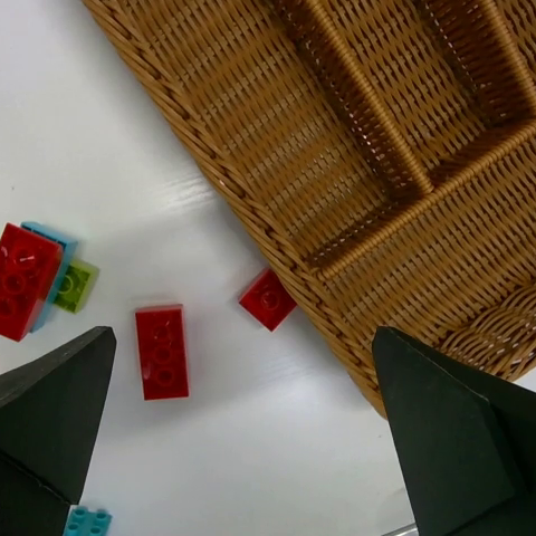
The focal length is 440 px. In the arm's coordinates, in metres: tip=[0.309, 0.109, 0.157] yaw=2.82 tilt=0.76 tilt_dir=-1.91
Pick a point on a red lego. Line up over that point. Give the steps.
Red lego: at (159, 324)
Where the gripper would land: (238, 280)
Offset right in the picture ≈ -0.055 m
Offset up in the picture ≈ -0.028 m
Picture right, in the arm's axes = (cos(yaw), sin(yaw)) = (cos(2.82), sin(2.82)) = (-0.949, 0.316)
Picture up, in the arm's axes = (-sin(yaw), cos(yaw)) = (-0.316, -0.949)
Move = offset right * picture right + offset up * picture up = -0.055 * (-0.949, 0.316) + (-0.028) * (-0.316, -0.949) = (0.061, 0.009) m
Target = tip + move = (0.309, 0.109) + (0.061, 0.009) = (0.370, 0.118) m
Length of the move = sqrt(0.061^2 + 0.009^2) = 0.062 m
Lined up before the move (within 0.02 m)? 0.062 >= 0.02, so no
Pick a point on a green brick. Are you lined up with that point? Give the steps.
Green brick: at (82, 274)
Where the gripper would land: (238, 280)
Offset right in the picture ≈ -0.107 m
Offset up in the picture ≈ 0.007 m
Picture right, in the arm's axes = (cos(yaw), sin(yaw)) = (cos(2.82), sin(2.82)) = (-0.949, 0.316)
Picture up, in the arm's axes = (-sin(yaw), cos(yaw)) = (-0.316, -0.949)
Move = offset right * picture right + offset up * picture up = -0.107 * (-0.949, 0.316) + 0.007 * (-0.316, -0.949) = (0.099, -0.040) m
Target = tip + move = (0.309, 0.109) + (0.099, -0.040) = (0.408, 0.069) m
Length of the move = sqrt(0.099^2 + (-0.040)^2) = 0.107 m
Lined up (within 0.02 m)? 0.107 >= 0.02, so no
